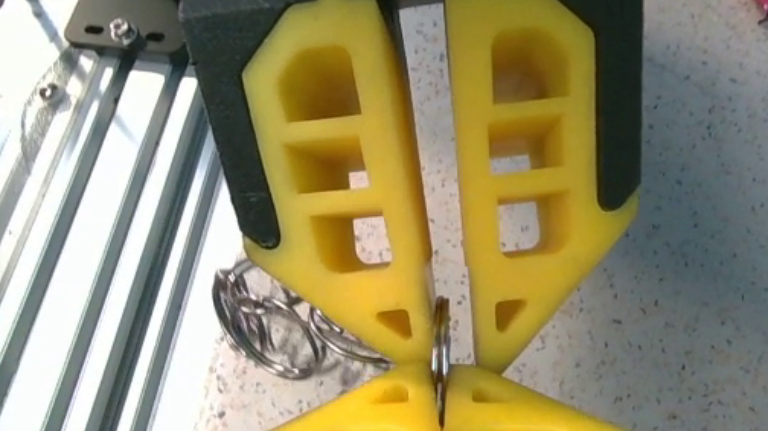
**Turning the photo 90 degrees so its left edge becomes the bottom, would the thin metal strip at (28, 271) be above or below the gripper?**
Below.

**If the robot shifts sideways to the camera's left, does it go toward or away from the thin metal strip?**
Toward.

